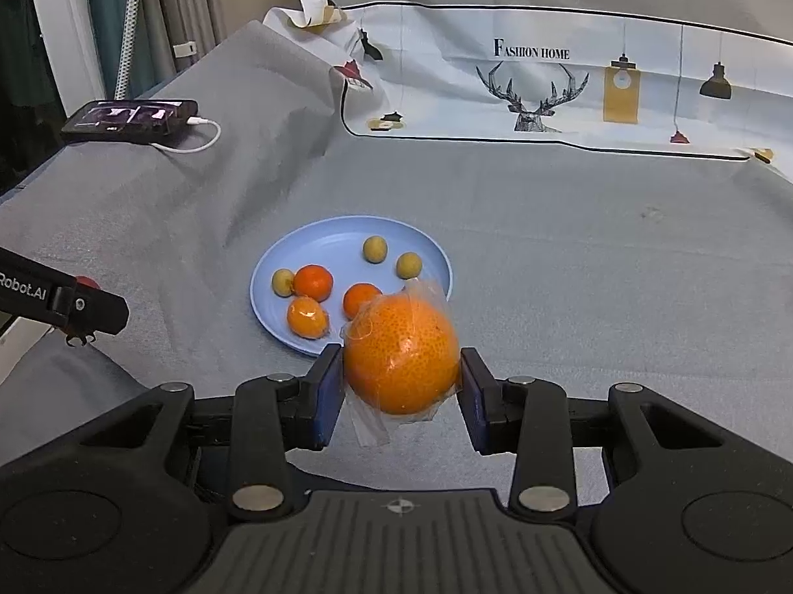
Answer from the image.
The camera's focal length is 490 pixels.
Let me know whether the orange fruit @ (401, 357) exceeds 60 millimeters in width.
No

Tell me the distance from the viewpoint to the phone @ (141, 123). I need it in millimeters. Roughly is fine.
451 millimeters

